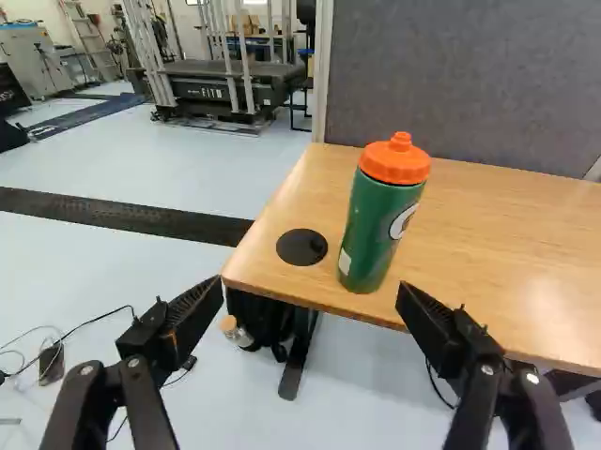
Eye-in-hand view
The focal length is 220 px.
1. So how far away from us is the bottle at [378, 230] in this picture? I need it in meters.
0.23
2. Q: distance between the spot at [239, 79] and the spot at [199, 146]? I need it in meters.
0.83
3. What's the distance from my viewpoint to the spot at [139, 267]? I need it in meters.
1.20
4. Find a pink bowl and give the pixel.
Pink bowl not found.
